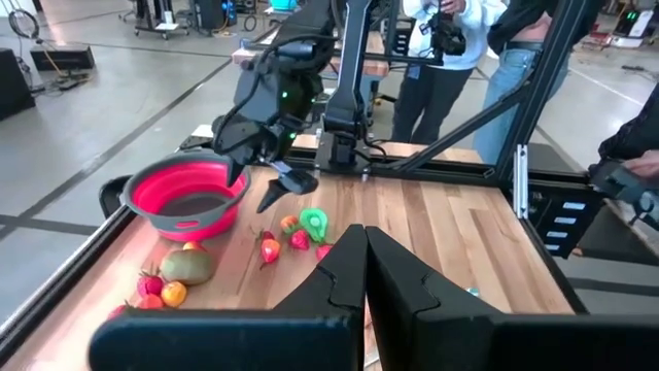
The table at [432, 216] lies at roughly 65.6 centimetres from the camera.
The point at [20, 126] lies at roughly 267.3 centimetres from the camera.
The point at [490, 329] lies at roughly 3.6 centimetres from the camera.
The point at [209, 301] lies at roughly 46.3 centimetres from the camera.
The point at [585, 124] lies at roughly 334.1 centimetres from the camera.
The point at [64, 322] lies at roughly 42.1 centimetres from the camera.
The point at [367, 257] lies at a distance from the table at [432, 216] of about 60.4 centimetres.
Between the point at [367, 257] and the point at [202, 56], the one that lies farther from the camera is the point at [202, 56].
